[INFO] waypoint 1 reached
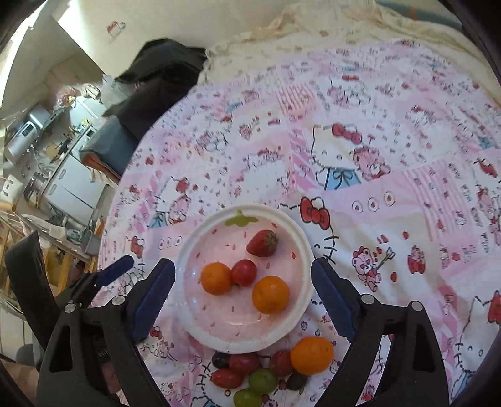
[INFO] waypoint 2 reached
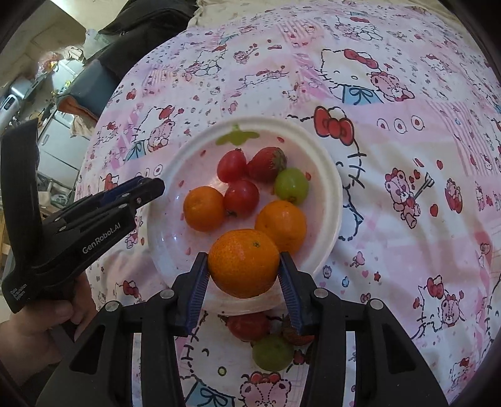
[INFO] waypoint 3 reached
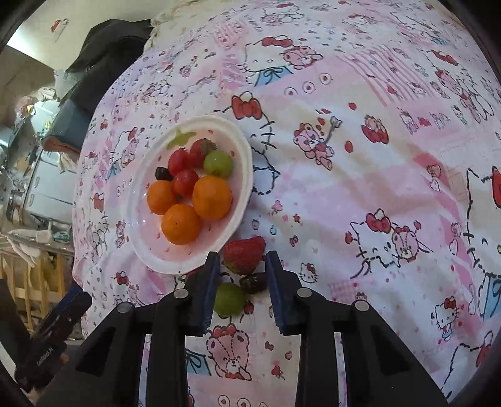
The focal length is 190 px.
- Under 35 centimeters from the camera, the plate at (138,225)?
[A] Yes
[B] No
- A
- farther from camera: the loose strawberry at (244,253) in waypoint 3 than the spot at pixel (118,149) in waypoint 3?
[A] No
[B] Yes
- A
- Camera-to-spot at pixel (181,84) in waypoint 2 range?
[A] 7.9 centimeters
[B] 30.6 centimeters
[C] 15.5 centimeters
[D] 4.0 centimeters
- B
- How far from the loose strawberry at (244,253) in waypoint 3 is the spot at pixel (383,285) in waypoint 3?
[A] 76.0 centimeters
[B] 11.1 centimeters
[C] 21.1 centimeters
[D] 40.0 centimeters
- B
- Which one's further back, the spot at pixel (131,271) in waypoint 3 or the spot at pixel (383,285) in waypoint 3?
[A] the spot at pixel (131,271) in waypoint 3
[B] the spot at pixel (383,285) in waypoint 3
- A
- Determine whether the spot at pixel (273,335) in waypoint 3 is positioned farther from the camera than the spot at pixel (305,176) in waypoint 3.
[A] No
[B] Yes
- A
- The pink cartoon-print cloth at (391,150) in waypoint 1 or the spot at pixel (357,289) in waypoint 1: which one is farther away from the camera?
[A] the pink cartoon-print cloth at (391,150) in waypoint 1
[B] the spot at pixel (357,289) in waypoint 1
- A
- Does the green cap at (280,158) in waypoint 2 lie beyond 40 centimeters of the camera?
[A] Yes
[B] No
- B
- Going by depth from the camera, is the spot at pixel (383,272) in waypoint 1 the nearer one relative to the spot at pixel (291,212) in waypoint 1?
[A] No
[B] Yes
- B
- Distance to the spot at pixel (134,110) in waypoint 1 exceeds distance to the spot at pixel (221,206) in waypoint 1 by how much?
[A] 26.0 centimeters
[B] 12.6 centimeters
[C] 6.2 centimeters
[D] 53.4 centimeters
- A
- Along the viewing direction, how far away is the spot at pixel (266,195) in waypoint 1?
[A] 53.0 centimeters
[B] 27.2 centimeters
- B
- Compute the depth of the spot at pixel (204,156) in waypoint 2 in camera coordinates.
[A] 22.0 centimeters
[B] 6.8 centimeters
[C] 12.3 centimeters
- A
